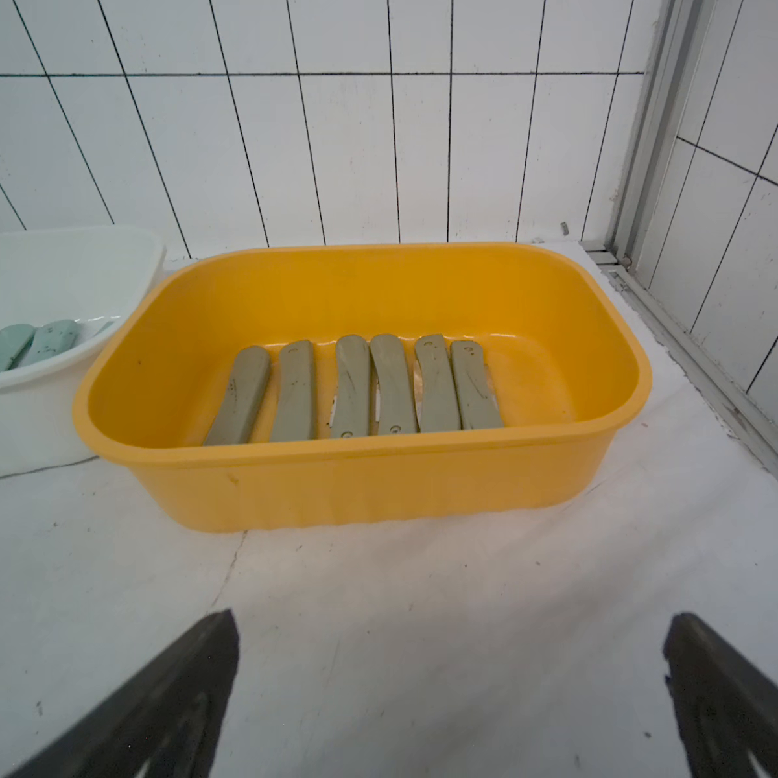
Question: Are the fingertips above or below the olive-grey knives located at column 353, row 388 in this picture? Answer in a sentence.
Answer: In the picture, the fingertips are below the olive-grey knives located at column 353, row 388.

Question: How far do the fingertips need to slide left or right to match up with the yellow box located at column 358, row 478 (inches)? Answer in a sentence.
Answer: The side offset from the fingertips to the yellow box located at column 358, row 478 works out to 1.5 in left.

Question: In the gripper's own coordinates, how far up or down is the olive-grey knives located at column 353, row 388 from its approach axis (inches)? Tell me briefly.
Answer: It's 1.0 in down.

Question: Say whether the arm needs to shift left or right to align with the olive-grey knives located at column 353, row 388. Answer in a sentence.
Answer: In the photo, the olive-grey knives located at column 353, row 388 is found to the left of the gripper.

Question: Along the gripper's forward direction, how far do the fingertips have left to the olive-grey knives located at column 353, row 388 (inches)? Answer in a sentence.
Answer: Along the gripper's pointing direction, the olive-grey knives located at column 353, row 388 lies ahead of the fingertips by 6.5 in.

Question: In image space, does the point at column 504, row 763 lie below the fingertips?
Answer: Yes.

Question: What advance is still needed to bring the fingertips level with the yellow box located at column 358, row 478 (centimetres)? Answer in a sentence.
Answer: Looking down the gripper's axis, the fingertips are behind the yellow box located at column 358, row 478 by 7.9 cm.

